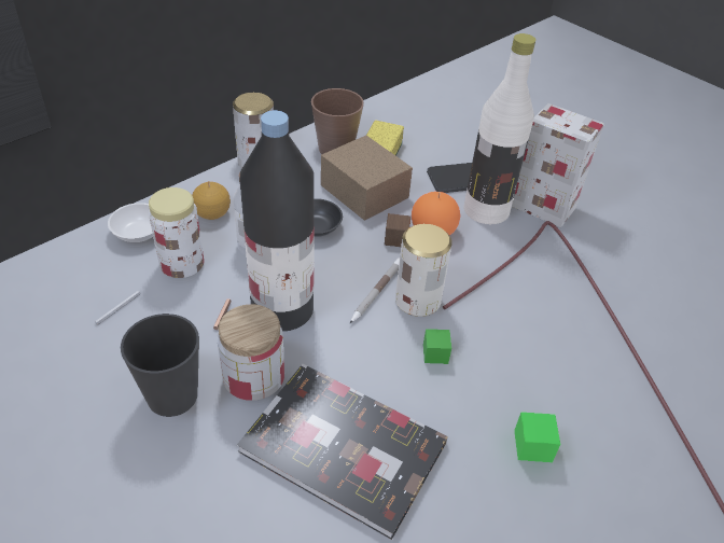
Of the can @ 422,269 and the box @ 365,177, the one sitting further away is the box.
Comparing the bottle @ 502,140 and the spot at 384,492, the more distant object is the bottle @ 502,140.
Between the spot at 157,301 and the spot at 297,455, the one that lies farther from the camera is the spot at 157,301.
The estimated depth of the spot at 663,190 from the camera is 1244 mm.
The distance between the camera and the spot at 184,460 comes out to 824 mm.
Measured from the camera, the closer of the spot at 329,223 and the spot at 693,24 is the spot at 329,223.
